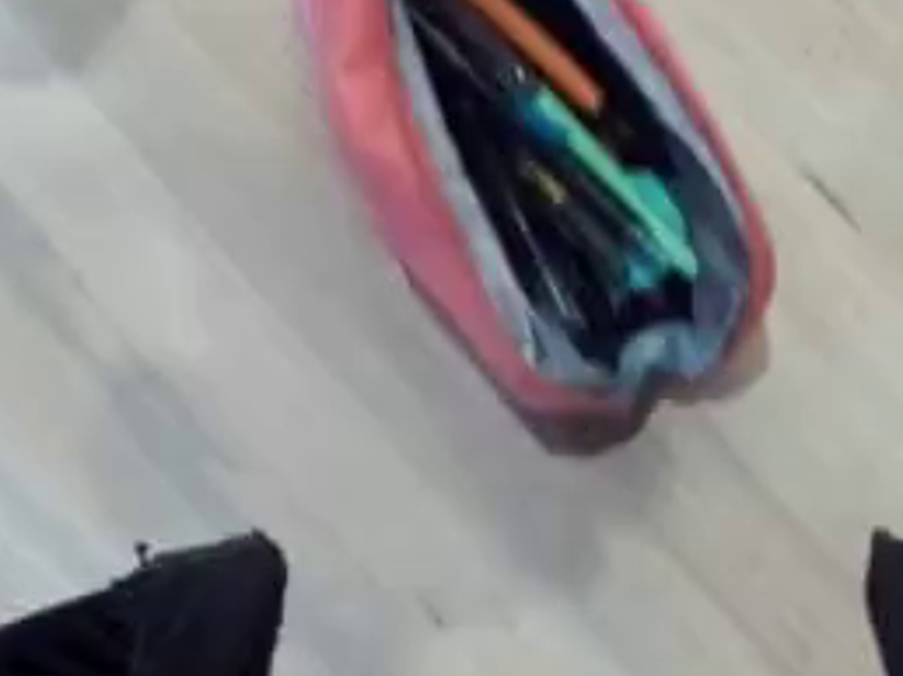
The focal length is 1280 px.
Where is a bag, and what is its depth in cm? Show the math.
Position in the image: (477, 162)
Edges: (373, 206), (660, 38)
Apparent size = √((660 − 373)² + (206 − 38)²) = 333 px
Actual size ≈ 10.4 cm
Depth = focal length × actual size / apparent size = 1280 × 10.4 / 333 = 40.0 cm
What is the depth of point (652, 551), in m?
0.453
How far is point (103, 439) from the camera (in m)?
0.460
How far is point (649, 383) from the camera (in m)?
0.427
